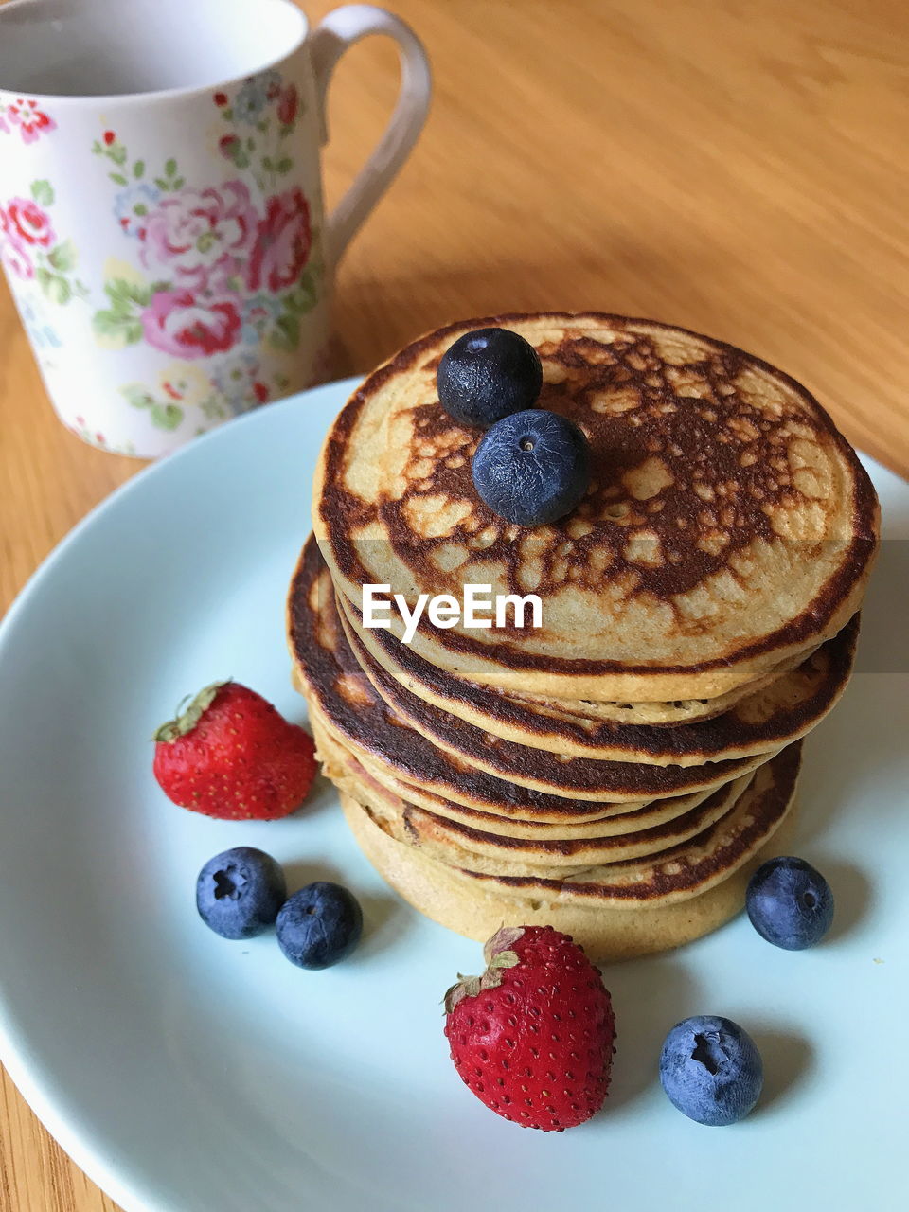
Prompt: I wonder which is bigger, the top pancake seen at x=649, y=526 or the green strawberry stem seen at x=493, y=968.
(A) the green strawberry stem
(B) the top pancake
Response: (B)

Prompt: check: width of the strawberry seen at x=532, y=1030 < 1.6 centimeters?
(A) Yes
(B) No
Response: (B)

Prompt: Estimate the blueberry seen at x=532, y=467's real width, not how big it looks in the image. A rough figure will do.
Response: 2 centimeters

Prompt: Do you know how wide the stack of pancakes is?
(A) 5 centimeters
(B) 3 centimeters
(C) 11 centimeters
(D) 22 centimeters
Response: (C)

